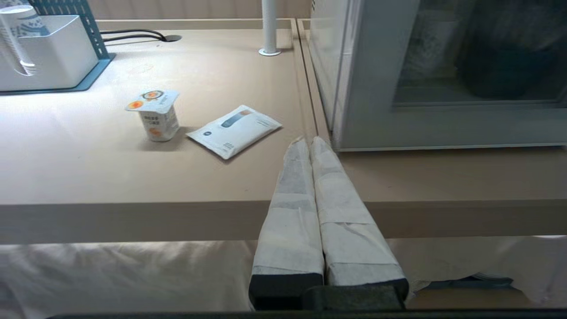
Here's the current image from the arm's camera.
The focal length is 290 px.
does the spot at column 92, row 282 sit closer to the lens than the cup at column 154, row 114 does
no

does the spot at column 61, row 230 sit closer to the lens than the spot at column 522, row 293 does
yes

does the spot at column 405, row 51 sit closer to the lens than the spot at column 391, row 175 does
yes

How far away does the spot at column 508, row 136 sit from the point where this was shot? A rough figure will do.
42 cm

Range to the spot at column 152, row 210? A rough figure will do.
37 cm

